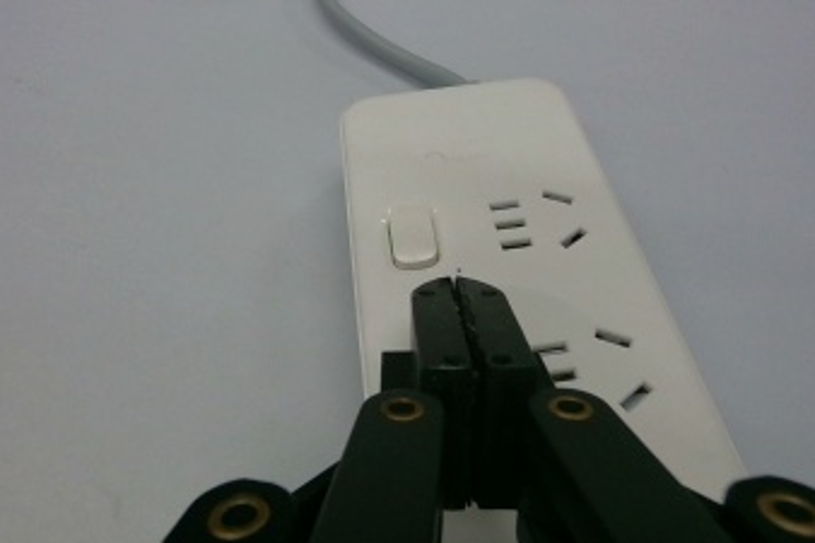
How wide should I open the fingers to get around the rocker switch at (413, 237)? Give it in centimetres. Approximately 1.1cm.
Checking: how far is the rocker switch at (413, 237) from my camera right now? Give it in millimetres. Approximately 130mm.
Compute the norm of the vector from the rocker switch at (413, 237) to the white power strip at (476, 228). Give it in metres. Approximately 0.016m.
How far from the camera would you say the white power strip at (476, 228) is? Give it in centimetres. Approximately 13.3cm.
